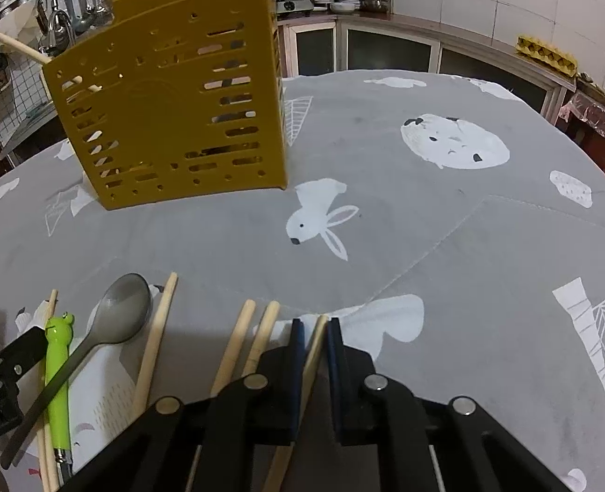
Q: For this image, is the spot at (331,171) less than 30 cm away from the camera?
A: yes
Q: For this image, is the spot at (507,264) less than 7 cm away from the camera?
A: no
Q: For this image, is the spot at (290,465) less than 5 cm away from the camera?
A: no
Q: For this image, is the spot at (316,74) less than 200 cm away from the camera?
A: yes
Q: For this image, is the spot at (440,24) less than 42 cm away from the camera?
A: no
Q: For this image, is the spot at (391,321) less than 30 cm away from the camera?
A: yes
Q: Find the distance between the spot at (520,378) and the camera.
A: I'd estimate 9.4 cm.
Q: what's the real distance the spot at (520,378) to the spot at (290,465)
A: Best guess: 10.9 cm.
